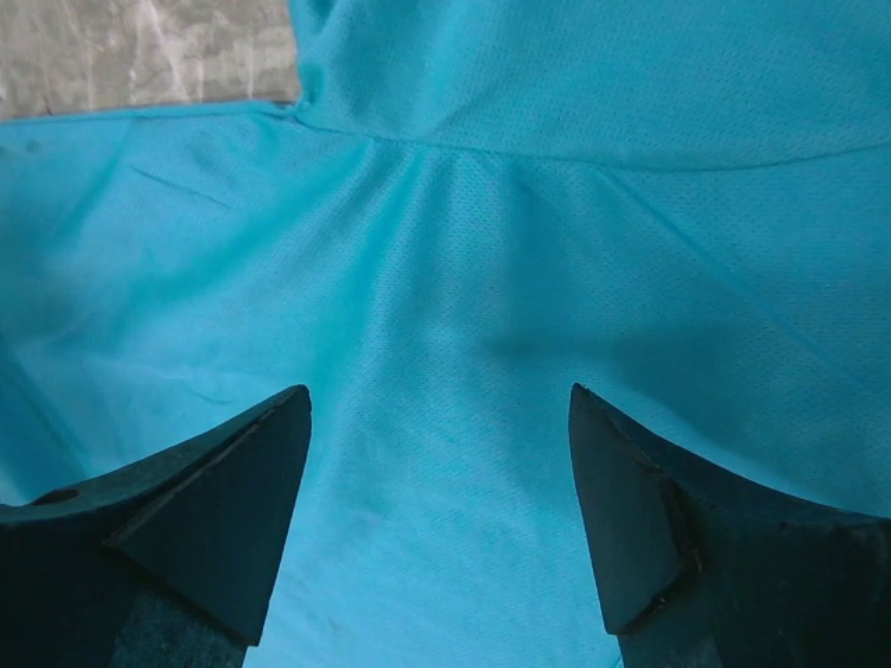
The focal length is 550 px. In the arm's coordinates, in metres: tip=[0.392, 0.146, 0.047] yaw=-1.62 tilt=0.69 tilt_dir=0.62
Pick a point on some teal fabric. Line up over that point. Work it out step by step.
Teal fabric: pixel (511, 201)
Where the gripper would land: (487, 357)
Error right in the image ≈ 0.007 m
Error up in the image ≈ 0.049 m
Image right, in the arm's axes = (cos(yaw), sin(yaw)) = (cos(-1.62), sin(-1.62)) = (-0.049, -0.999)
Image up, in the arm's axes = (-sin(yaw), cos(yaw)) = (0.999, -0.049)
Move = error right * image right + error up * image up = 0.007 * (-0.049, -0.999) + 0.049 * (0.999, -0.049) = (0.049, -0.009) m
Target = tip + move = (0.392, 0.146) + (0.049, -0.009) = (0.441, 0.137) m
Length of the move = sqrt(0.049^2 + (-0.009)^2) = 0.050 m
Already lined up (within 0.02 m)? 0.050 >= 0.02, so no
